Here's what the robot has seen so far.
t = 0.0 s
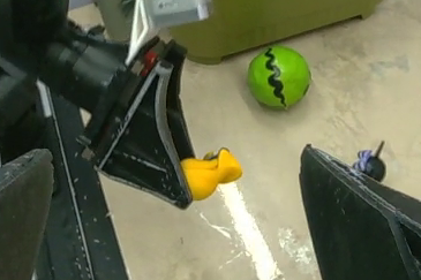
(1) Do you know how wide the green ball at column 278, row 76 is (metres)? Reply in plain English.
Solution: 0.079 meters wide.
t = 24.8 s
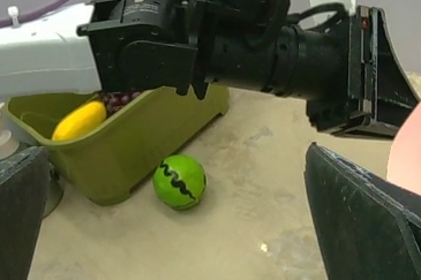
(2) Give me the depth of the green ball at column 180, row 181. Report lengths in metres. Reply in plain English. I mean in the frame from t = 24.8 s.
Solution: Around 0.674 meters.
